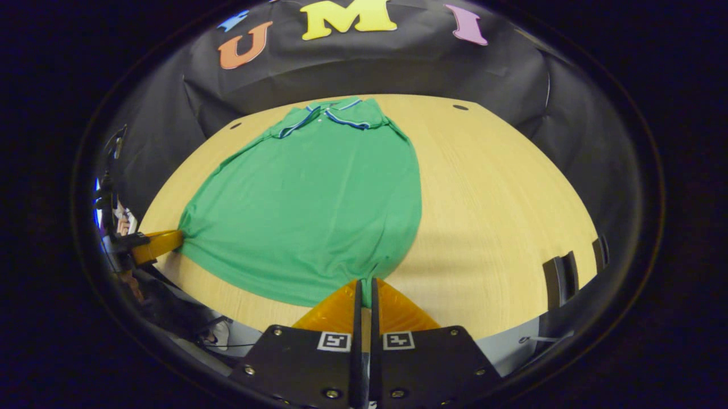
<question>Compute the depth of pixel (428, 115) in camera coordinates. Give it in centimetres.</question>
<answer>around 42.4 centimetres</answer>
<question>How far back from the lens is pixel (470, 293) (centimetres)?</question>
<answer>around 13.9 centimetres</answer>
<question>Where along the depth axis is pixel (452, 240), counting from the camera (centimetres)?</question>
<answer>around 18.1 centimetres</answer>
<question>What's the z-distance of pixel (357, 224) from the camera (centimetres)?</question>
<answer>around 20.6 centimetres</answer>
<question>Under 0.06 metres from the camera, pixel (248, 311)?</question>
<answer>no</answer>
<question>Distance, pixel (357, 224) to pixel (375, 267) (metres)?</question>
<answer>around 0.061 metres</answer>
